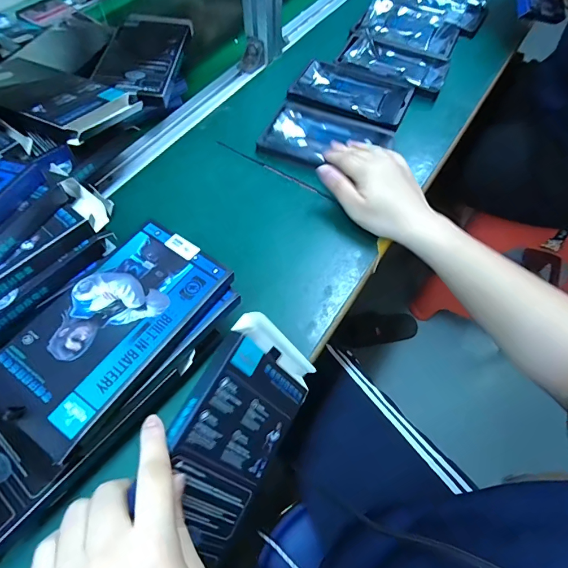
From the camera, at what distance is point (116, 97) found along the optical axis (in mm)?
419

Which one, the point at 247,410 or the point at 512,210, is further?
the point at 512,210

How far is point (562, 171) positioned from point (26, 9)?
3.089 ft

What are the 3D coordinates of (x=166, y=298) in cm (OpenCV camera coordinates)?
(-9.4, 1.2, 30.6)

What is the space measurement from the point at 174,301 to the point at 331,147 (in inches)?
11.41

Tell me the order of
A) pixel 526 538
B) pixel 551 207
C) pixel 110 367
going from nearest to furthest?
pixel 526 538, pixel 110 367, pixel 551 207

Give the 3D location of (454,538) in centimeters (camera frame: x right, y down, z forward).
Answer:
(11.2, 16.7, 25.2)

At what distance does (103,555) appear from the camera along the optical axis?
0.638 feet

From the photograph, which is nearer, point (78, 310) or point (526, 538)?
point (526, 538)

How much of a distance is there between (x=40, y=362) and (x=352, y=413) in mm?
355

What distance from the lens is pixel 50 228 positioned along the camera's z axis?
1.019 ft

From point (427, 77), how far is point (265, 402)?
21.35 inches

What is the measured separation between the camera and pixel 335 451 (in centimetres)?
46.6

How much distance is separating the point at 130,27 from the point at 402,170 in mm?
433

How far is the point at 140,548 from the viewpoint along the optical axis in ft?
0.642

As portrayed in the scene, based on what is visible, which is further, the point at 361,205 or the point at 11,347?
the point at 361,205

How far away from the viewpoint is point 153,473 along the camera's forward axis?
8.71 inches

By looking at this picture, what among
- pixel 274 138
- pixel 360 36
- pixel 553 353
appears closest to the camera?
pixel 553 353

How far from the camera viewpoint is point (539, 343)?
363mm

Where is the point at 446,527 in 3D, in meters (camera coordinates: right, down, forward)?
(0.114, 0.171, 0.269)

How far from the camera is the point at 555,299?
359mm

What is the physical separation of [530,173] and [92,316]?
0.789 m

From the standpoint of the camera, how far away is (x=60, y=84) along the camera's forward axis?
0.421m
